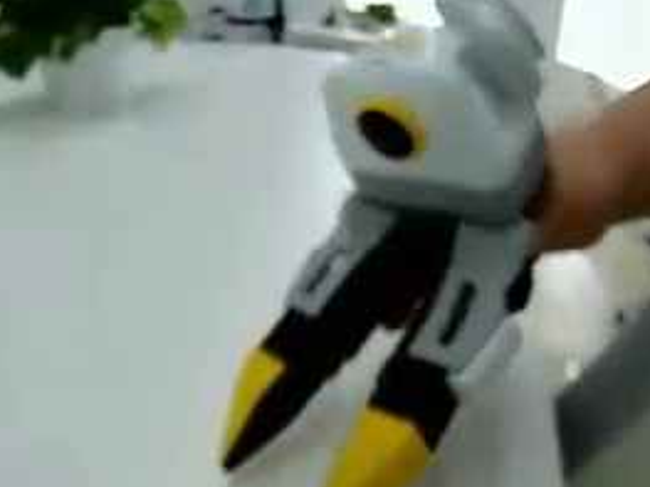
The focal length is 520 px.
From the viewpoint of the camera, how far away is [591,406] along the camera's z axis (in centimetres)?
26.5

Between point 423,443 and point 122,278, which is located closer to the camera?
point 423,443

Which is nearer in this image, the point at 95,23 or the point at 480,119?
the point at 480,119

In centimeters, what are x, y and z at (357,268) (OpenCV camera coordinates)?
(1.3, 1.0, 21.1)

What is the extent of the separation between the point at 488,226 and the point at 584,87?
205.01 inches

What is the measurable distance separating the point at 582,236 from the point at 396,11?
4.209 metres

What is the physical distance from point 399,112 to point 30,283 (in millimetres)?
252

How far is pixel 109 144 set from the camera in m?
0.570

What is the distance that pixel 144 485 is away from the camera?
18.2 cm

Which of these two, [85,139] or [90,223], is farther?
[85,139]

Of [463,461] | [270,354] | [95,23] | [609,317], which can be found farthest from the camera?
[609,317]

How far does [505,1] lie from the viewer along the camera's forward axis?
168mm

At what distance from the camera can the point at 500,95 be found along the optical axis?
0.173m

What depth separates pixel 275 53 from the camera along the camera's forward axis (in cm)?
157.2

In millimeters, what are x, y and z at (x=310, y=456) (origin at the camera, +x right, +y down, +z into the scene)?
(-4, 90, 212)

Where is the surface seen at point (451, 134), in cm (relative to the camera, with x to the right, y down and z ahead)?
(4.3, -3.7, 17.2)

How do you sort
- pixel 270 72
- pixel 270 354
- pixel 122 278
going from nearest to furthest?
1. pixel 270 354
2. pixel 122 278
3. pixel 270 72

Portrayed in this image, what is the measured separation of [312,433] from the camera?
0.225m

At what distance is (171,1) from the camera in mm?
723

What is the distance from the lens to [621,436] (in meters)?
0.248

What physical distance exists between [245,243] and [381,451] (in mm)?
243

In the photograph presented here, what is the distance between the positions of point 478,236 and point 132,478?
0.541ft
